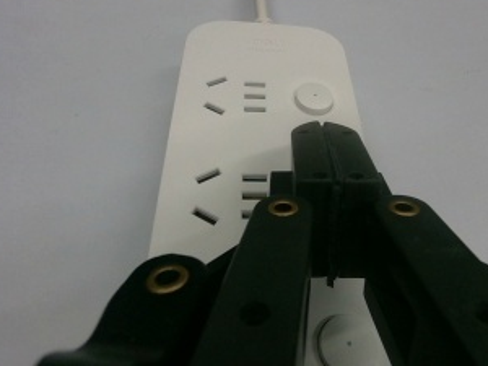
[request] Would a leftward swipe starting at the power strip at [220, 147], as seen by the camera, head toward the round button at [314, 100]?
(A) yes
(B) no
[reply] (B)
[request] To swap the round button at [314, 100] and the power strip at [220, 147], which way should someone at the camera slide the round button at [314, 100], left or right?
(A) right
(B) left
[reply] (B)
